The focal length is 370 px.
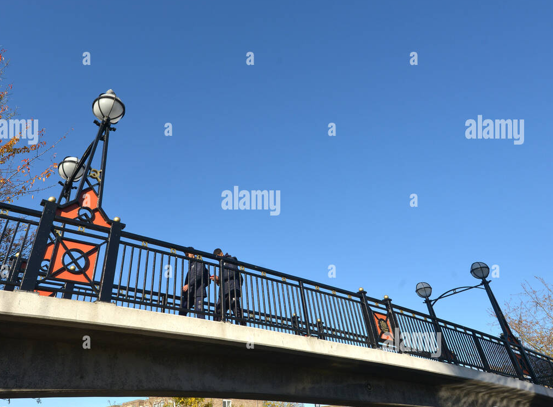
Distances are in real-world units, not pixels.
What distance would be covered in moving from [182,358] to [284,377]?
2326mm

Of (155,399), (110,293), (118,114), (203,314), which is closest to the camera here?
(110,293)

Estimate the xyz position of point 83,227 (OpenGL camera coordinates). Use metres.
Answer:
(-3.08, -0.38, -5.67)

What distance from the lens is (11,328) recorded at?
446cm

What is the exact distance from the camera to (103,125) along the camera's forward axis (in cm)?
780

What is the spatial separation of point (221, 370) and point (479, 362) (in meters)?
8.85

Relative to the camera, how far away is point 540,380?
13761mm

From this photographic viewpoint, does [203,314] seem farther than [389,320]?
No

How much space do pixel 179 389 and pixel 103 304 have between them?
2.08 meters

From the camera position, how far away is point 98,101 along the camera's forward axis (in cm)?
770

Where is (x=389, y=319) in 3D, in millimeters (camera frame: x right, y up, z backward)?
(2942, -3053, -9724)

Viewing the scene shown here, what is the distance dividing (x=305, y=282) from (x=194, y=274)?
2.62m

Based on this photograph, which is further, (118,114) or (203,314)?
(118,114)

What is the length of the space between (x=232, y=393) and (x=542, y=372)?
13605 mm

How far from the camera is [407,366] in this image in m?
8.52

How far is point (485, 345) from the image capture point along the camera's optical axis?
12.0 metres

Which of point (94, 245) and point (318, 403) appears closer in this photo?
point (94, 245)

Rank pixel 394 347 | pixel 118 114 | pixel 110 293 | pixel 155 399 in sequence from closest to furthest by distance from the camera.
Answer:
pixel 110 293
pixel 118 114
pixel 394 347
pixel 155 399

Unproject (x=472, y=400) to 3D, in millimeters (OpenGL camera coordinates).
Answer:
(5876, -5972, -11230)

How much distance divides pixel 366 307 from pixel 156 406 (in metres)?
41.3

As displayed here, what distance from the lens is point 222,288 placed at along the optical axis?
661 cm

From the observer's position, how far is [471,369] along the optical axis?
1024 centimetres

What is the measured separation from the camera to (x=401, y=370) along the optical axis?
344 inches
